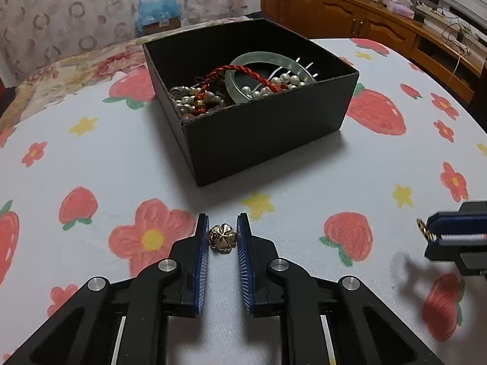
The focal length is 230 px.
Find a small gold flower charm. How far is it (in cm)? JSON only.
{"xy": [222, 237], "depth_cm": 12.5}
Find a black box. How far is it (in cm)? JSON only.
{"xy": [261, 129], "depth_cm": 13.3}
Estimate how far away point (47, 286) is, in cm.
10.4
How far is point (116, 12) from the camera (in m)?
1.456
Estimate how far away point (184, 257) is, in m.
0.088
